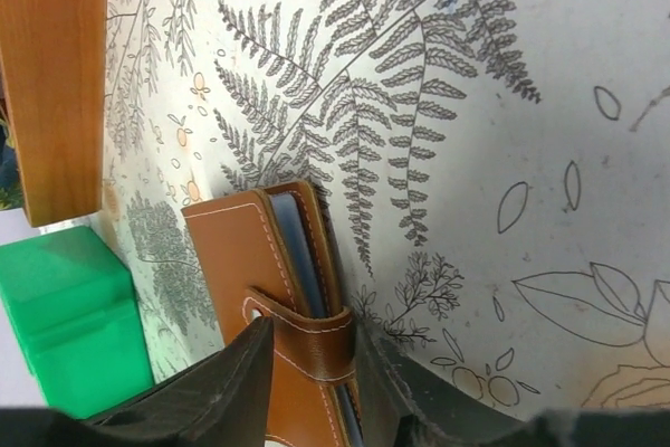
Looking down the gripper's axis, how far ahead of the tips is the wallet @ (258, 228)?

The wallet @ (258, 228) lies ahead of the gripper tips, along the gripper axis, by 22 mm.

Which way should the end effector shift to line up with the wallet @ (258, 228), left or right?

Measured against the claw, the wallet @ (258, 228) lies left.

